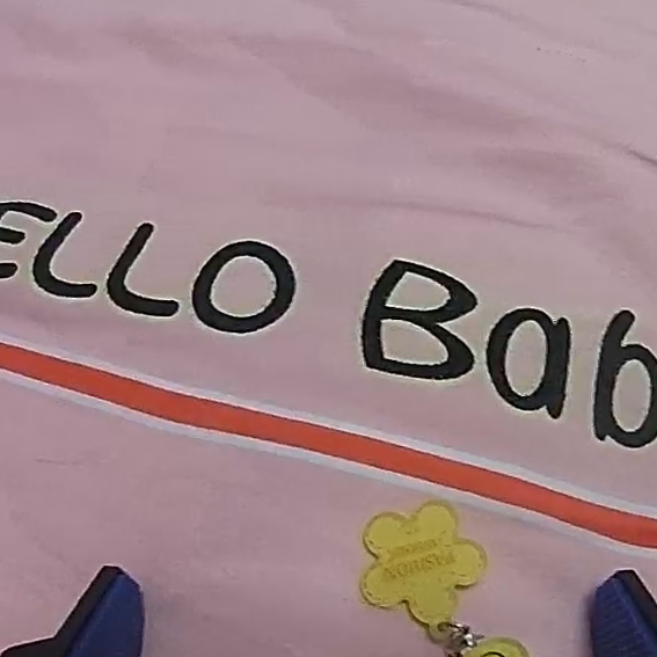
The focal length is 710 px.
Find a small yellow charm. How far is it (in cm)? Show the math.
Location: (423, 563)
Edge pixels: (362, 534), (474, 583)
Size in pixels = √((474 - 362)² + (583 - 534)²) = 122 px
Real size ≈ 2.0 cm
Depth = focal length · real size / size in pixels = 710 · 2.0 / 122 = 11.6 cm
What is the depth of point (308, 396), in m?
0.127
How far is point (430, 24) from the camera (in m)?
0.190
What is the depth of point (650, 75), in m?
0.187
